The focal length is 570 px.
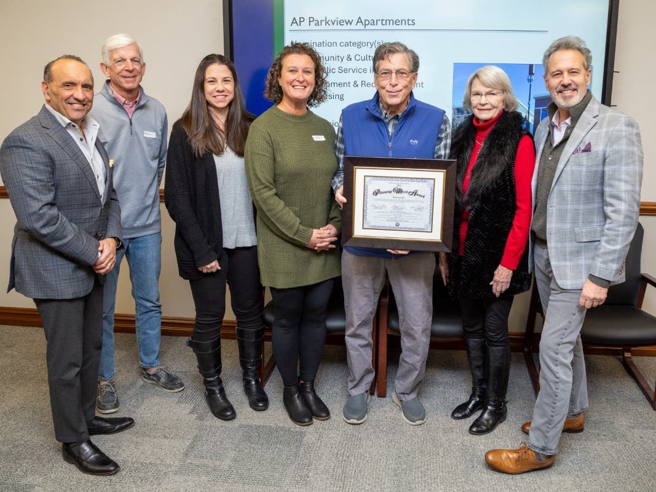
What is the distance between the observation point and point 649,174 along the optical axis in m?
3.11

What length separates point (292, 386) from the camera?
262cm

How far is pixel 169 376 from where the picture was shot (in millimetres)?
2912

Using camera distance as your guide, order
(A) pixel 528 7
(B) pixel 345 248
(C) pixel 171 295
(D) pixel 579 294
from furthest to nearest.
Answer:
1. (C) pixel 171 295
2. (A) pixel 528 7
3. (B) pixel 345 248
4. (D) pixel 579 294

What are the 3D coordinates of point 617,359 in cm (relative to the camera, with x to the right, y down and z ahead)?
(166, 65, 326)

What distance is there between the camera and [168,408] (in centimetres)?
270

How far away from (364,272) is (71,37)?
231 cm

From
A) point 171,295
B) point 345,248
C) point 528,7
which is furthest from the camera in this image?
point 171,295

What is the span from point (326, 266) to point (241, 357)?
685 mm

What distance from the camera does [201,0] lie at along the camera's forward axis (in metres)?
3.16

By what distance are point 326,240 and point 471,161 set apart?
2.20 ft

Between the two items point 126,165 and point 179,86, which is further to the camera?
point 179,86

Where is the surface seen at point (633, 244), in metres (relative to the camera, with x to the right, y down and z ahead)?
(1.60, -0.01, 2.97)

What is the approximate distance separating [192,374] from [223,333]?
548 mm

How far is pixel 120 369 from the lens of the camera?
3125 mm

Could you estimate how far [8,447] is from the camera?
7.77 ft

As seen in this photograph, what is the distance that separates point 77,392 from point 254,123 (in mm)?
1254

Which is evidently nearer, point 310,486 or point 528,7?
point 310,486

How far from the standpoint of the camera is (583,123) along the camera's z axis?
1.95 meters

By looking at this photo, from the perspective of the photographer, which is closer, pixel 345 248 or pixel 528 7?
pixel 345 248

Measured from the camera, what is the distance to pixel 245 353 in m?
2.73

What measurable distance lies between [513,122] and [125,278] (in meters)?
2.57

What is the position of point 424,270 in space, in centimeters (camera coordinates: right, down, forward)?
(41, 10, 240)
